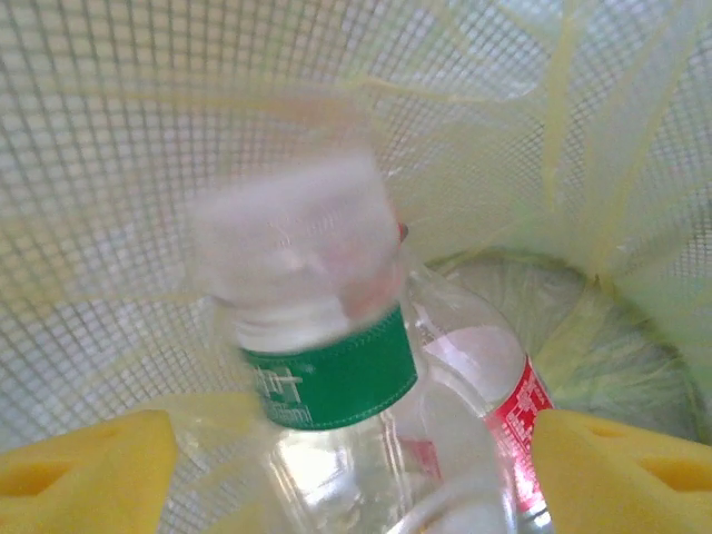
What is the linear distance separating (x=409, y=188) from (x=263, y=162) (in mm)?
68

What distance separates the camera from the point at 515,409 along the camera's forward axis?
14.1 centimetres

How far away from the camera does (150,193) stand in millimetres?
97

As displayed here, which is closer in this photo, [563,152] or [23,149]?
[23,149]

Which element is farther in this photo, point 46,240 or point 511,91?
point 511,91

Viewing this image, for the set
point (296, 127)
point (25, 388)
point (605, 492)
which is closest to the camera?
point (605, 492)

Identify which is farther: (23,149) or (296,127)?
(296,127)

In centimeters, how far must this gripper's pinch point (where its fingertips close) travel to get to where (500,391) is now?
6.8

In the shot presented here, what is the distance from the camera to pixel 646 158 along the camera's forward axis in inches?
5.55

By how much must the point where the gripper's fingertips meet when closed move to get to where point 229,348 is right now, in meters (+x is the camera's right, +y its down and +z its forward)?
(-0.041, -0.008, 0.053)

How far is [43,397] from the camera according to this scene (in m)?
0.10

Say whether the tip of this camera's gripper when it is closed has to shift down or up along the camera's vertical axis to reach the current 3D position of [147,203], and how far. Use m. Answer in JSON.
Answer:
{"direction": "up", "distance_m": 0.050}

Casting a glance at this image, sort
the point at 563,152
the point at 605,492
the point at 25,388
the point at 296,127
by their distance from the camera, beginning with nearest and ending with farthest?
the point at 605,492
the point at 25,388
the point at 296,127
the point at 563,152

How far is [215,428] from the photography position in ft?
0.49

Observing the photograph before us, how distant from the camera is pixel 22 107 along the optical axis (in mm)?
69

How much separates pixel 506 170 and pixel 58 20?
140mm

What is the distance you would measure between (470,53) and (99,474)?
0.390ft

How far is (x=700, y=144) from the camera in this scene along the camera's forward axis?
127 mm

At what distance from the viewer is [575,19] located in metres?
0.10

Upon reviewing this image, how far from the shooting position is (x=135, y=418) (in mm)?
83

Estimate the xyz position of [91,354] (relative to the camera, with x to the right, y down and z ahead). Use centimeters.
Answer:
(-6.3, 2.1, 10.5)

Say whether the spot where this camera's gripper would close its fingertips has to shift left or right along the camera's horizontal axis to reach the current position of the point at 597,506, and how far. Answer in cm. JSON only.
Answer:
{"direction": "right", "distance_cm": 4.0}

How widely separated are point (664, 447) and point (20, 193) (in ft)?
0.39

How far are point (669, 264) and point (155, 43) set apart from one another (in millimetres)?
218

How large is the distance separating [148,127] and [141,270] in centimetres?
3.8

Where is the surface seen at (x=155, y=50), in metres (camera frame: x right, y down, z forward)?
(-0.034, -0.039, 0.077)

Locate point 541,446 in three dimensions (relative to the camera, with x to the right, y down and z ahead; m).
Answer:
(0.040, 0.037, 0.090)
